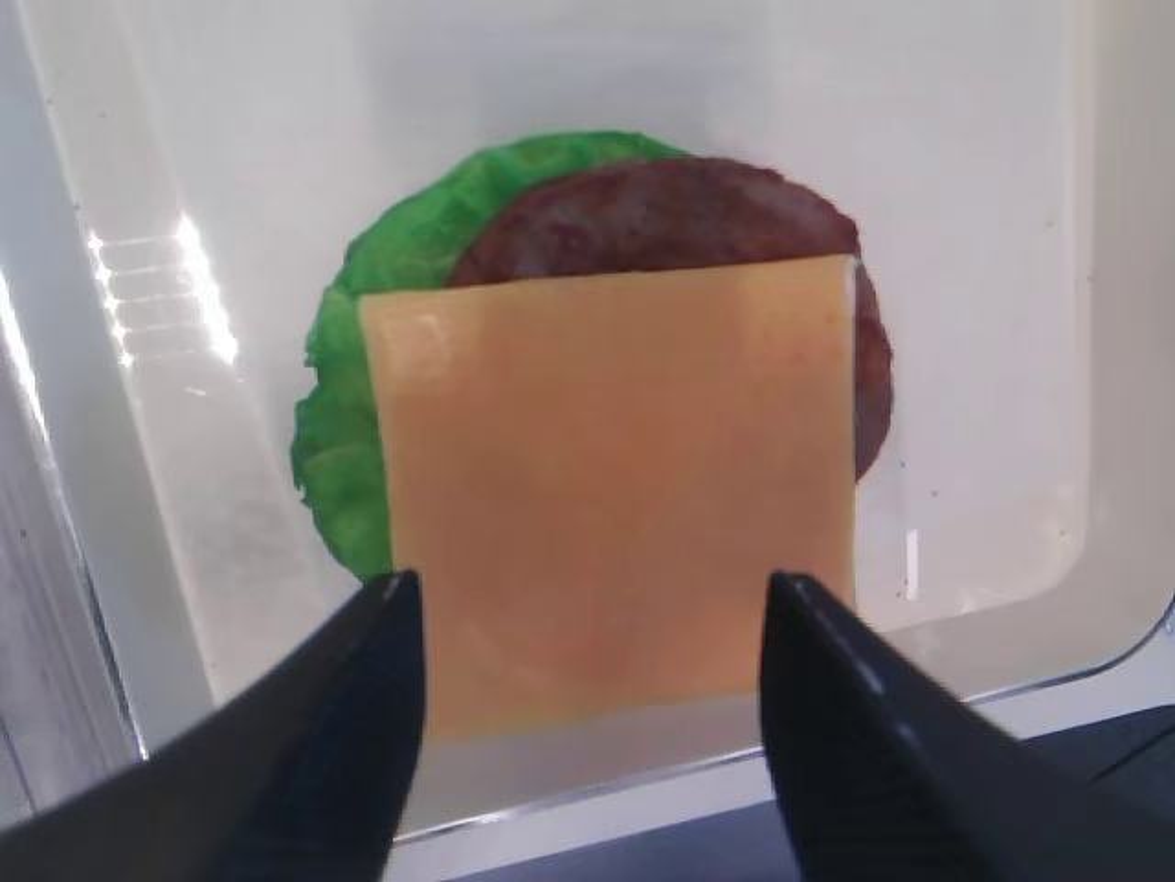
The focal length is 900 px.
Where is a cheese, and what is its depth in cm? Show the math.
Location: (614, 449)
Edges: (392, 518), (852, 475)
Size in the image = √((852 − 392)² + (518 − 475)²) = 462 px
Real size ≈ 8.4 cm
Distance = focal length × real size / size in the image = 900 × 8.4 / 462 = 16.4 cm
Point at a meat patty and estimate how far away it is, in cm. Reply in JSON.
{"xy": [687, 212], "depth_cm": 16.4}
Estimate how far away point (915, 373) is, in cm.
22.5
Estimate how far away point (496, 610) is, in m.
0.164
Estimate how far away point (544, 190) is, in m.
0.162
